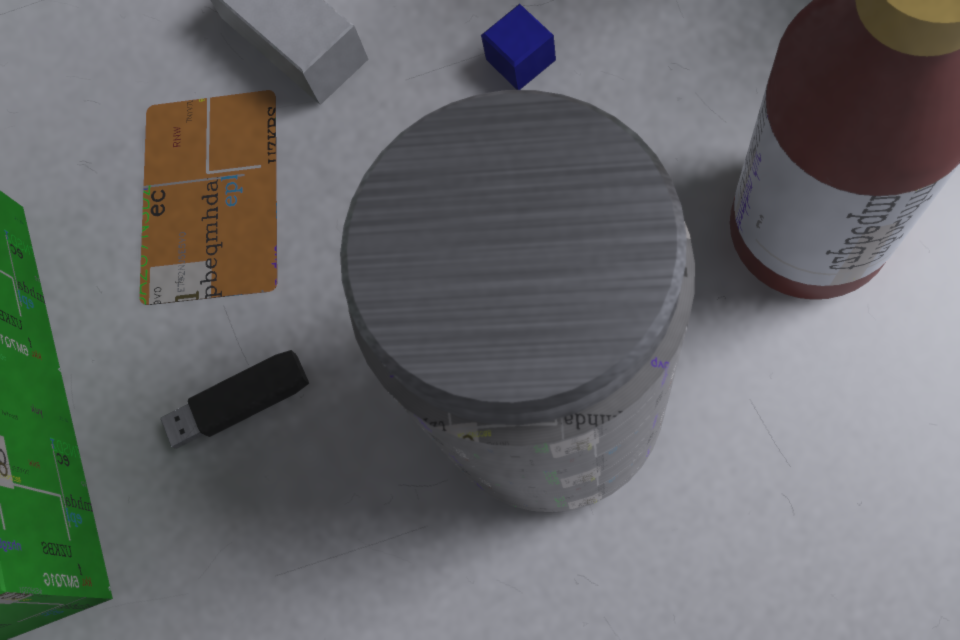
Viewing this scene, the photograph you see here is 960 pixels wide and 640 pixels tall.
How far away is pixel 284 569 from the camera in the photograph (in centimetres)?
34.2

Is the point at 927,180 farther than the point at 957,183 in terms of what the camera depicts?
No

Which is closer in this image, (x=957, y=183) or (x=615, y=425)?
(x=615, y=425)

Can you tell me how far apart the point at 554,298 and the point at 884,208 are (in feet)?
0.402

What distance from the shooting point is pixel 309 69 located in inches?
14.71

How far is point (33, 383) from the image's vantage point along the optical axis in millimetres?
349

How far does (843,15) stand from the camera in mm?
240

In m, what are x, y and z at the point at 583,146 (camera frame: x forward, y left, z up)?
(0.210, -0.022, 0.037)

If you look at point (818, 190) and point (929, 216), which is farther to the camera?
point (929, 216)

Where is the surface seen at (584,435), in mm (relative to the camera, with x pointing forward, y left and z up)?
(214, -23, -25)

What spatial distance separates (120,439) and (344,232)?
19.3 cm

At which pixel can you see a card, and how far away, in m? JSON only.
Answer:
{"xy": [209, 199], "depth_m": 0.388}

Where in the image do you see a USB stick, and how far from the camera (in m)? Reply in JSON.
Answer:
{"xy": [236, 399], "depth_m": 0.353}

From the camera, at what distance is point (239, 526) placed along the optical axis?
349 mm

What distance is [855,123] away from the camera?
24.5 cm

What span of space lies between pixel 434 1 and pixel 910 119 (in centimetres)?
22.0

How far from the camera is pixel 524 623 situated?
1.074 ft

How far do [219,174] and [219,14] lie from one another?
0.071m

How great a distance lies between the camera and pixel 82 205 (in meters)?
0.395
